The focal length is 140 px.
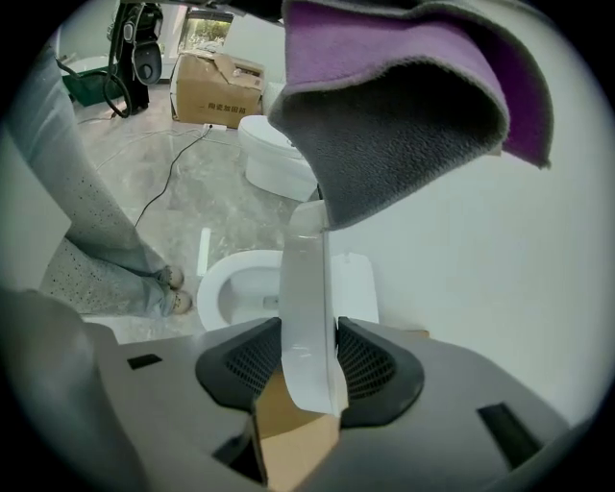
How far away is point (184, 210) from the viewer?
749mm

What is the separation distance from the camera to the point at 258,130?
683 millimetres

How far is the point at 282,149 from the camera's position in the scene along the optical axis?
2.438 ft

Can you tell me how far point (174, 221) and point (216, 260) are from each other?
37.5 cm

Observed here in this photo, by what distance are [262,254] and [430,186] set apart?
0.810m

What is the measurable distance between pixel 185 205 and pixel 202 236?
0.850ft

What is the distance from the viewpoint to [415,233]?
24.45 inches

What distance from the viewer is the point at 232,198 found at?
0.943 metres

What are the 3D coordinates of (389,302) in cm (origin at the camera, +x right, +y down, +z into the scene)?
(45.3, 30.1, 70.8)

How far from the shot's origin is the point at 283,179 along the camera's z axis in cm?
103.4

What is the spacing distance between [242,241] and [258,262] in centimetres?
54.0

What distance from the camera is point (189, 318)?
578mm

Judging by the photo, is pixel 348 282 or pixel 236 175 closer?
pixel 348 282

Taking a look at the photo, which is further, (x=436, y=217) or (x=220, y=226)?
(x=220, y=226)

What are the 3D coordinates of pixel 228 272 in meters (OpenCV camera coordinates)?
(-0.230, 0.073, 0.389)

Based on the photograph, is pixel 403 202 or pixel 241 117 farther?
pixel 241 117

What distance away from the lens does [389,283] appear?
2.372ft

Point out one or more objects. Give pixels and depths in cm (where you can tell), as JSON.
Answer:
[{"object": "white toilet lid", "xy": [304, 278]}, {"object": "cloth", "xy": [404, 116]}, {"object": "bowl", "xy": [235, 288], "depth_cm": 55.4}]
